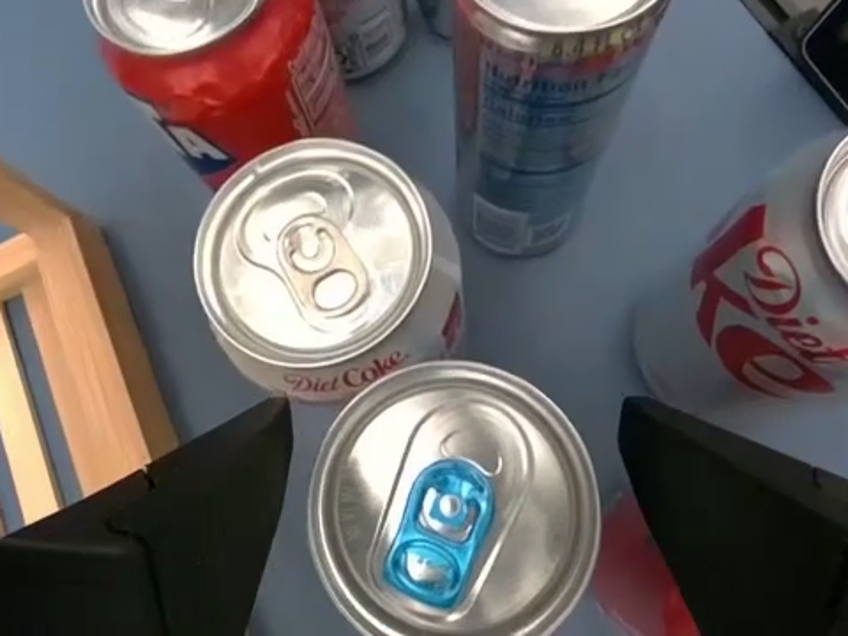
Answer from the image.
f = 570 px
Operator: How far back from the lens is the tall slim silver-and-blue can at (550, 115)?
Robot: About 0.150 metres from the camera.
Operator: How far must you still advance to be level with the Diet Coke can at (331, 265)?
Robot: Approx. 0.026 metres.
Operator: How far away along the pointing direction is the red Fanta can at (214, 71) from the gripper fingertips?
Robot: The red Fanta can at (214, 71) is 0.070 metres ahead.
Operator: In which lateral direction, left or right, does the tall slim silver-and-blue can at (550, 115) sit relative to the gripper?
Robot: Right, as far as I can tell.
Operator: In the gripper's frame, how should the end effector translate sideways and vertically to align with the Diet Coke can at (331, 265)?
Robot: To center the Diet Coke can at (331, 265) on the tool axis, the gripper moves 0.026 metres left and 0.024 metres up.
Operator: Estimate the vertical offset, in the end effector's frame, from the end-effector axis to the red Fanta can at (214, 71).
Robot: I'd say 0.067 metres up.
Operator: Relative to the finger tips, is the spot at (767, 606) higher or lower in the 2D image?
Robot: The spot at (767, 606) is lower in the 2D image.
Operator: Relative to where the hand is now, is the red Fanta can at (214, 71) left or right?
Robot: Left, that's it.
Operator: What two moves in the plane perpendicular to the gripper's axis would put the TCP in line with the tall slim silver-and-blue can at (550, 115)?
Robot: To center the tall slim silver-and-blue can at (550, 115) on the tool axis, the gripper moves 0.029 metres right and 0.056 metres up.
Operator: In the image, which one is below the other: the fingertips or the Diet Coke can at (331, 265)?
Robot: In the image, the fingertips are below the Diet Coke can at (331, 265).
